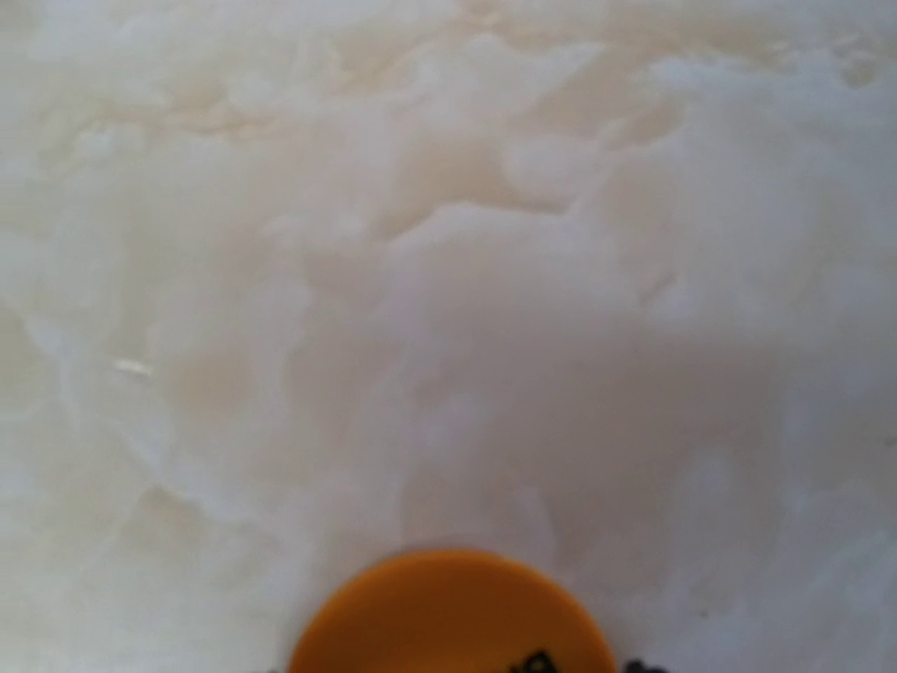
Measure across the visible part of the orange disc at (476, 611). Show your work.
Real size ≈ 3.8 cm
Opposite edges: (320, 611), (585, 611)
Size in the image = 585 - 320 = 265 px
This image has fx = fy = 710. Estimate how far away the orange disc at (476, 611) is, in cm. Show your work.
Depth = focal length * real size / size in the image = 710 * 3.8 / 265 = 10.2 cm
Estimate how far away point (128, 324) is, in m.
0.103
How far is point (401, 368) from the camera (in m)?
0.102
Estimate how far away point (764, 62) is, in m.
0.105
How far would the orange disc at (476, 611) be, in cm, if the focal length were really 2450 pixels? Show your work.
Depth = focal length * real size / size in the image = 2450 * 3.8 / 265 = 35.1 cm
